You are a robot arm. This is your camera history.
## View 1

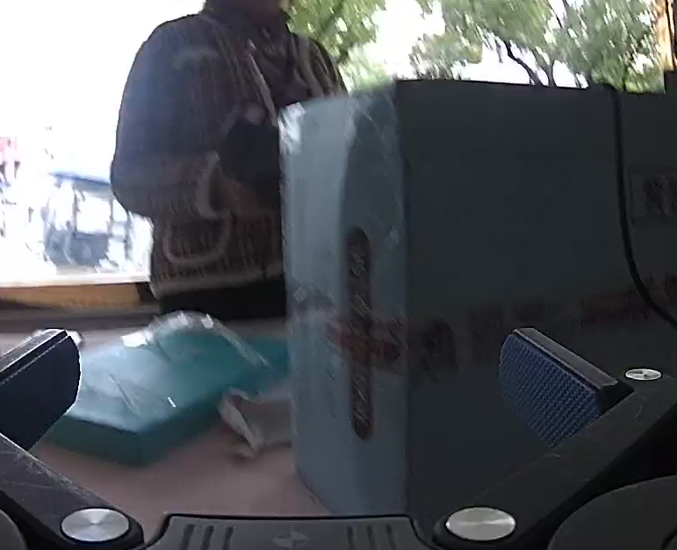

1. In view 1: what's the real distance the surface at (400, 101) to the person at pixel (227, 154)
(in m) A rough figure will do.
~0.7 metres
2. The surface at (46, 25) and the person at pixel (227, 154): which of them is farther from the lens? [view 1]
The surface at (46, 25)
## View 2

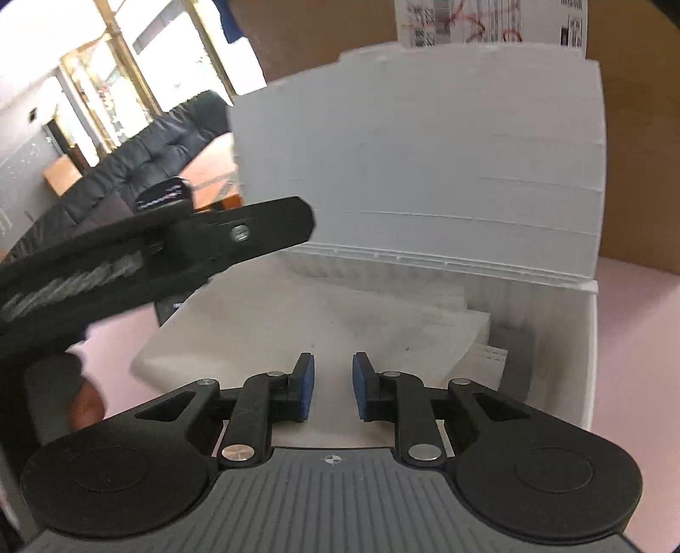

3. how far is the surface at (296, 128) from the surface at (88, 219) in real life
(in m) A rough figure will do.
~1.7 metres
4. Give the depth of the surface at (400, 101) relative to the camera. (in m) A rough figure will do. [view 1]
~0.3 metres
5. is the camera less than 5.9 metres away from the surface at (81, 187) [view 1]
Yes
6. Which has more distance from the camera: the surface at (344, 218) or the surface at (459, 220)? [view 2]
The surface at (344, 218)
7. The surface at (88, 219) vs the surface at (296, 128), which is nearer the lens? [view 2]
The surface at (296, 128)
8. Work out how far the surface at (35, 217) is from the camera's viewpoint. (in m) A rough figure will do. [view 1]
~3.2 metres
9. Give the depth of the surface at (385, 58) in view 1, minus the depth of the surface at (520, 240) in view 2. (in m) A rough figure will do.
3.5 metres
